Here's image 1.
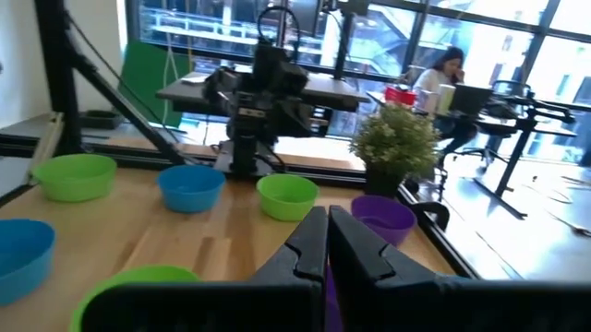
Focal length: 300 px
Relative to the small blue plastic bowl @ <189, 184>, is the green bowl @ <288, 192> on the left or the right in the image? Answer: Right
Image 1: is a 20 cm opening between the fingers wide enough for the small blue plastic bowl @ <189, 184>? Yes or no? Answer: Yes
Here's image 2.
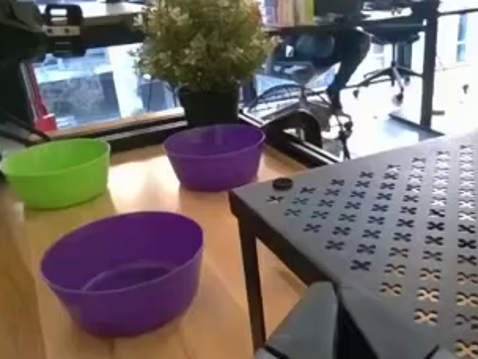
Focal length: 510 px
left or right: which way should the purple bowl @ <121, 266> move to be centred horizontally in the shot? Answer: Right
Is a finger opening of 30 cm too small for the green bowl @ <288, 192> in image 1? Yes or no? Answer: No
